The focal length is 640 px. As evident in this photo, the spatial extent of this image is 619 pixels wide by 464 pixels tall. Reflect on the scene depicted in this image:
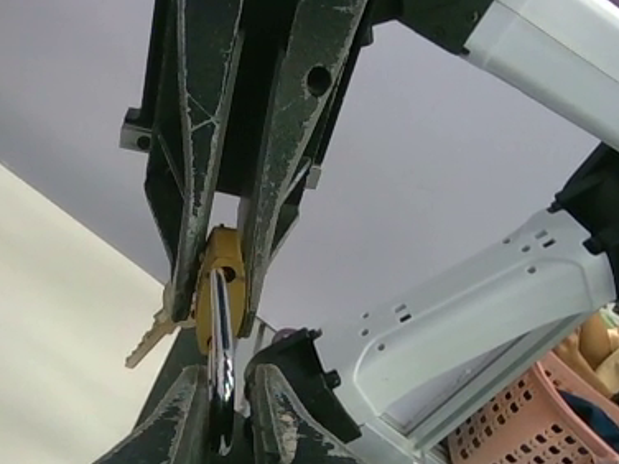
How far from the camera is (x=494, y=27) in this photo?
1.053ft

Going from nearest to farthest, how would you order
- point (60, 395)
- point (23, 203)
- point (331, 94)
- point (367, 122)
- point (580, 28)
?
point (331, 94), point (580, 28), point (60, 395), point (23, 203), point (367, 122)

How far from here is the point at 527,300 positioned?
42.5 centimetres

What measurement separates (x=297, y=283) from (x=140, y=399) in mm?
285

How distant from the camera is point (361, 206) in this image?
28.87 inches

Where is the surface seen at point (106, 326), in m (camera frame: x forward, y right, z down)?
(0.574, -0.188, 0.087)

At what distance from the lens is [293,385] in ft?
1.435

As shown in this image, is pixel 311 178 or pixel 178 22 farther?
pixel 311 178

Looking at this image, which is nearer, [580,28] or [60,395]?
[580,28]

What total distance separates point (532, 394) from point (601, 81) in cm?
52.9

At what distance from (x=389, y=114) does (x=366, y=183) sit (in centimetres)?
7.7

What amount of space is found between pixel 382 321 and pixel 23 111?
0.498 m

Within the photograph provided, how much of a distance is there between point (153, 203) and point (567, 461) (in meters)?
0.726

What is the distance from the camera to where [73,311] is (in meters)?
0.557

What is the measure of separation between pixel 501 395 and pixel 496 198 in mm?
266

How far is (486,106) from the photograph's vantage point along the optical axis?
2.264 ft

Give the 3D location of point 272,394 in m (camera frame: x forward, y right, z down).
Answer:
(0.119, -0.007, 0.030)

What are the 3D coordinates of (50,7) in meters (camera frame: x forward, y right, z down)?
(0.673, -0.274, -0.237)

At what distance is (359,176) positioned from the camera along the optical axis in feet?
2.363

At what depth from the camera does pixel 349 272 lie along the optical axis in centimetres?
76.3

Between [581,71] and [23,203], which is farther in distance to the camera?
[23,203]

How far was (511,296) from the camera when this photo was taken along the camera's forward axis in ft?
1.388

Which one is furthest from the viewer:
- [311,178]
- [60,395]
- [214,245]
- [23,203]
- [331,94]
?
[23,203]
